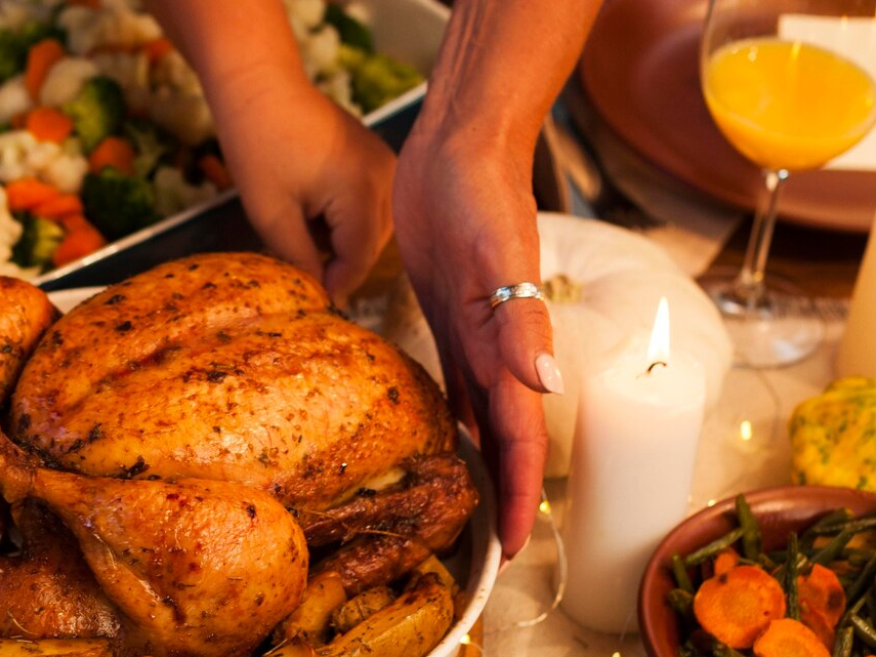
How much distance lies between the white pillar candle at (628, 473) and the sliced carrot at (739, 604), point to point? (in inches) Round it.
4 in.
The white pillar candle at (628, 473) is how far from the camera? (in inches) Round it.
41 in.
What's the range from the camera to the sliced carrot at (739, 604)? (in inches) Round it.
39 in.
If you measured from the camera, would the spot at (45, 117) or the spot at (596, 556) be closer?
The spot at (596, 556).
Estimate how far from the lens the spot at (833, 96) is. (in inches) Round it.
48 in.
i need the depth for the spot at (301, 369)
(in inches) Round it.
38 in.
